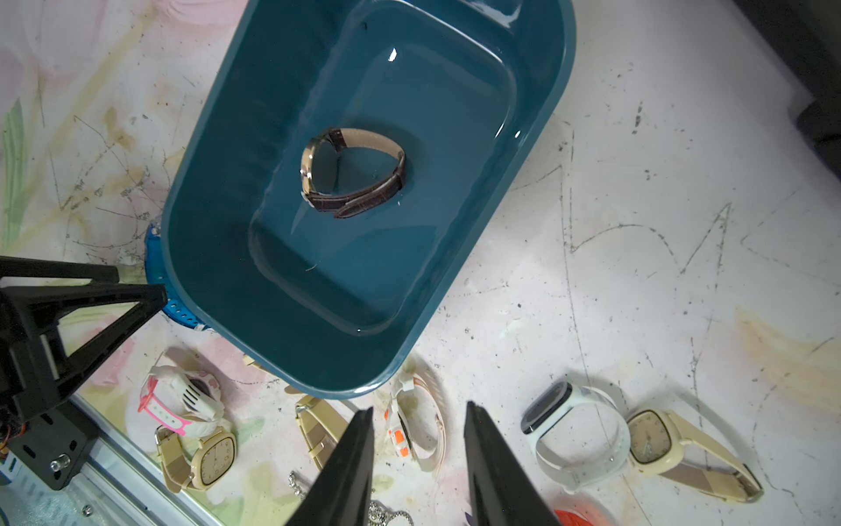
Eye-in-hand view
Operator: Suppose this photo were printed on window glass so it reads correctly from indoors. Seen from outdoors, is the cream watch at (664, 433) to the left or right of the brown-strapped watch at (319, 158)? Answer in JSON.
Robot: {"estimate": "left"}
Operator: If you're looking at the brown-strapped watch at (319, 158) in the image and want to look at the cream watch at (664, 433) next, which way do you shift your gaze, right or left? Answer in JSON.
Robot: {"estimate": "right"}
